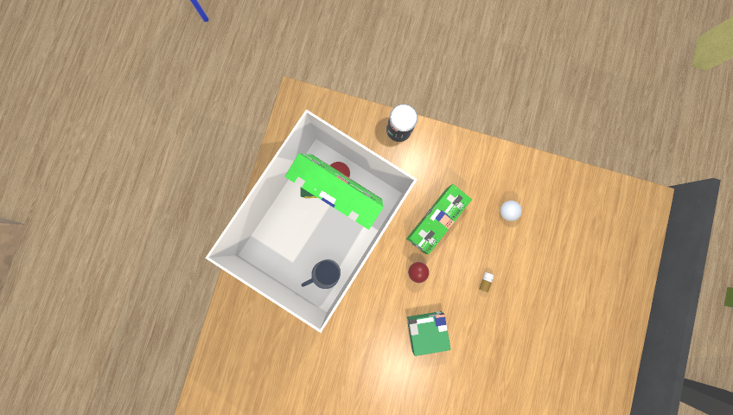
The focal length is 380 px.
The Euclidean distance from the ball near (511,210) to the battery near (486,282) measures 20.7 centimeters.
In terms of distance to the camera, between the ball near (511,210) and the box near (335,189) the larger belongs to the ball.
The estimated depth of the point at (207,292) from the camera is 179.5 centimeters.
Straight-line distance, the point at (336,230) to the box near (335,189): 27.3 centimeters.
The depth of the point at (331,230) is 106.8 centimeters.
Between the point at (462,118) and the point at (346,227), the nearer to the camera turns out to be the point at (346,227).
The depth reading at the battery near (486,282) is 104.7 centimeters.
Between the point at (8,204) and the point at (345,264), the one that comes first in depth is the point at (345,264).
